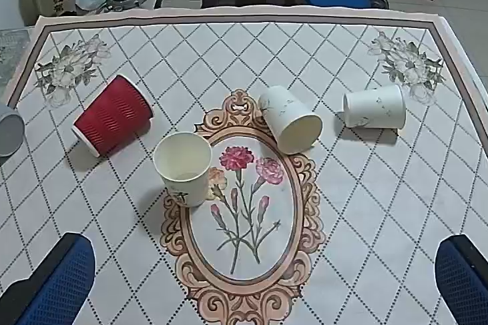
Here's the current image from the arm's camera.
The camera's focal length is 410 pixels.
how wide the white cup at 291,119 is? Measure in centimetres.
I'd estimate 6.3 cm.
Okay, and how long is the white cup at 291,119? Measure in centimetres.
Approximately 10.9 cm.
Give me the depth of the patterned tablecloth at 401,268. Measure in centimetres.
I'd say 50.6 cm.
